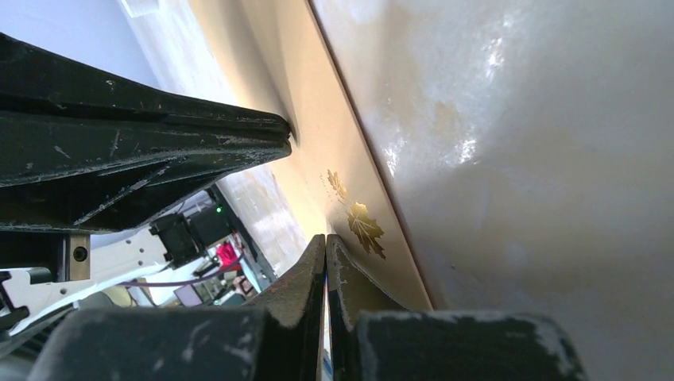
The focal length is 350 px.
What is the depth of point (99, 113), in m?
0.096
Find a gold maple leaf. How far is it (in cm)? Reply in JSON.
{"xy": [363, 226], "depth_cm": 11.5}
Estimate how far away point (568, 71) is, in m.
0.040
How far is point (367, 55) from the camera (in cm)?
7.1
